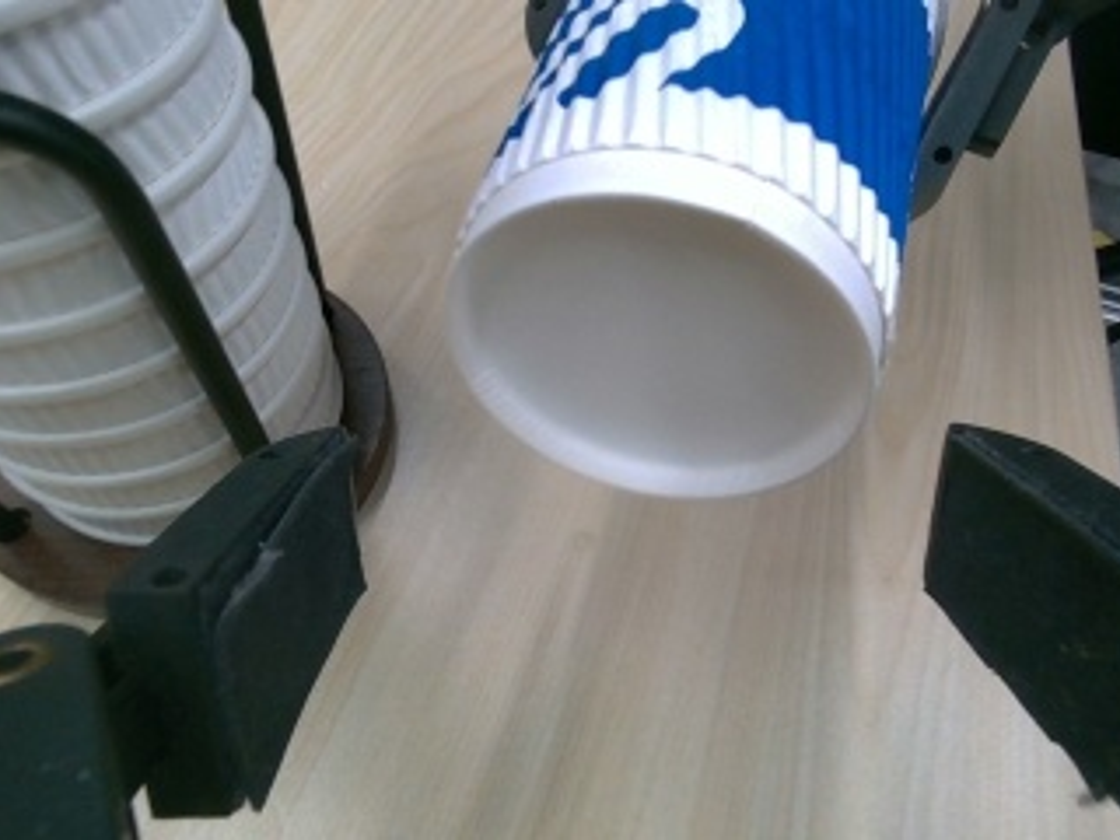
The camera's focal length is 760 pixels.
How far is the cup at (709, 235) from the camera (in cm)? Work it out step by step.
Actual span: about 5.0 cm
Edges: (475, 200), (897, 263)
Span in the image = sqrt((897 - 475)^2 + (263 - 200)^2) = 427 px
Distance from the camera = focal length * actual span / span in the image = 760 * 5.0 / 427 = 8.9 cm
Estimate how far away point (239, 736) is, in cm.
6.6
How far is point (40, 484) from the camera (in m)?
0.156
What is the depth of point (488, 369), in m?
0.105
